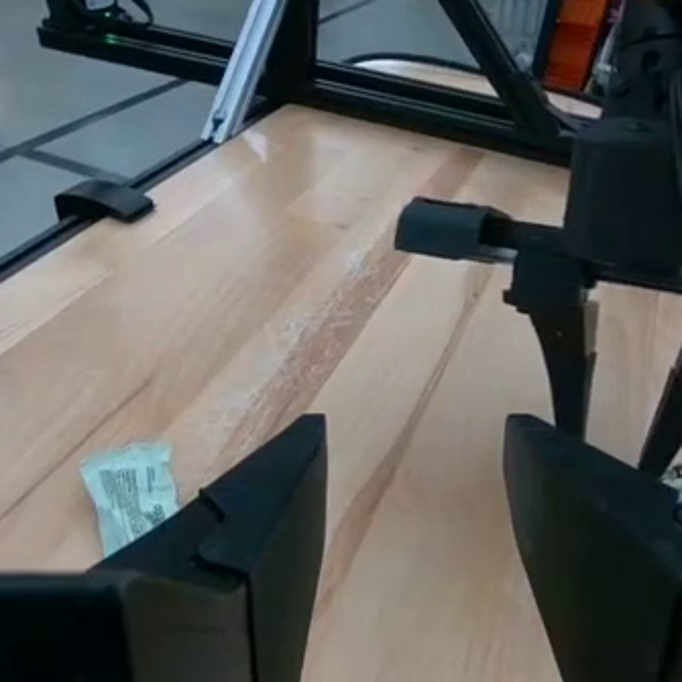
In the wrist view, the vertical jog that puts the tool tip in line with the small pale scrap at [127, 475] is 82 millimetres down.
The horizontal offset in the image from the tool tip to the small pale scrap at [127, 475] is 93 millimetres left.
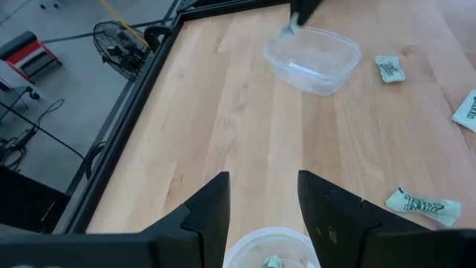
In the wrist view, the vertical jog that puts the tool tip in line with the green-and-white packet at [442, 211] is 93 millimetres down.
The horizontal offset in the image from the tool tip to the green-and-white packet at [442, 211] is 188 millimetres right.
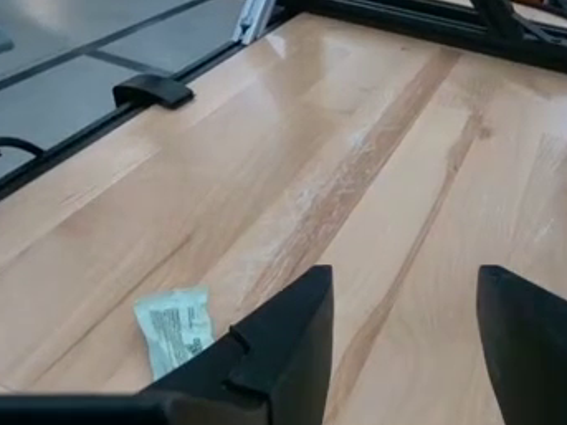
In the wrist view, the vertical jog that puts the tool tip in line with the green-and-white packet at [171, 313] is 81 millimetres down.
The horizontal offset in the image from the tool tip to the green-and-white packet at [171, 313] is 93 millimetres left.
